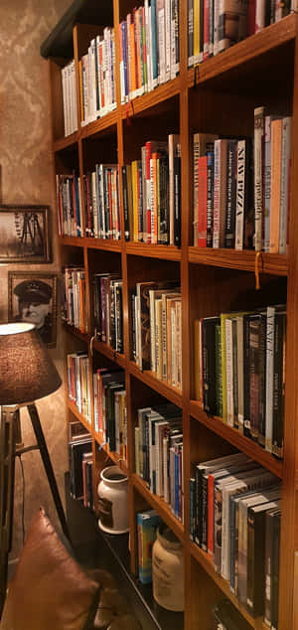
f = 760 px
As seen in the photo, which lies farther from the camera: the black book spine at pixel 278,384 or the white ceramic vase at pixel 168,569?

the white ceramic vase

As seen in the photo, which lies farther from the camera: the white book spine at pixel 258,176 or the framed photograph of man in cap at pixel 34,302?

the framed photograph of man in cap

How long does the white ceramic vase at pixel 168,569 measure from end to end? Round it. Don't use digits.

twenty-four centimetres

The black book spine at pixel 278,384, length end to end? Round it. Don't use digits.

twenty-nine centimetres

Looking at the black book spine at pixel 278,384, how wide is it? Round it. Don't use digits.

two centimetres

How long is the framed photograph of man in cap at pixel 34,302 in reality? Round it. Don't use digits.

thirty-three centimetres

